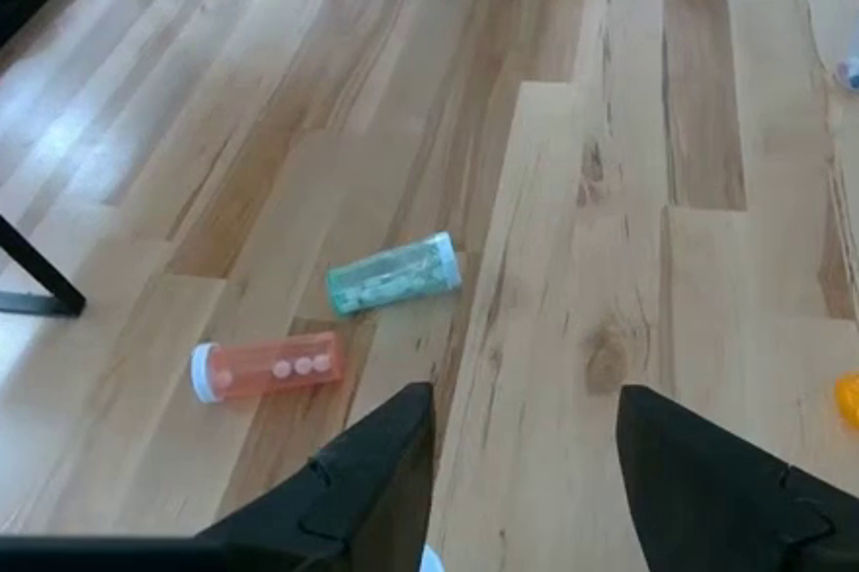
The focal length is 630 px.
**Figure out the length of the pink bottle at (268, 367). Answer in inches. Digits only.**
2.5

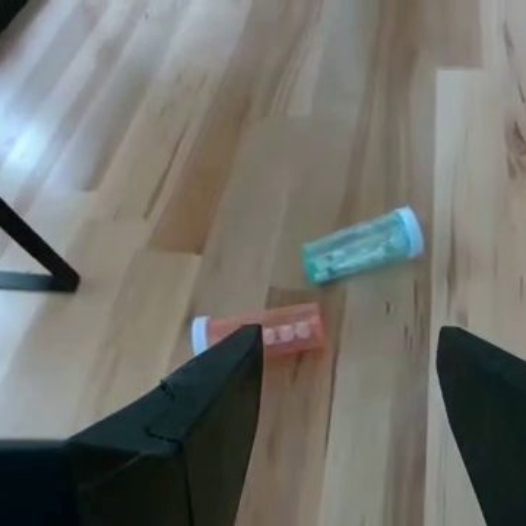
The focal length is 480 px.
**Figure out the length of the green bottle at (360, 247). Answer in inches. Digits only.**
2.5

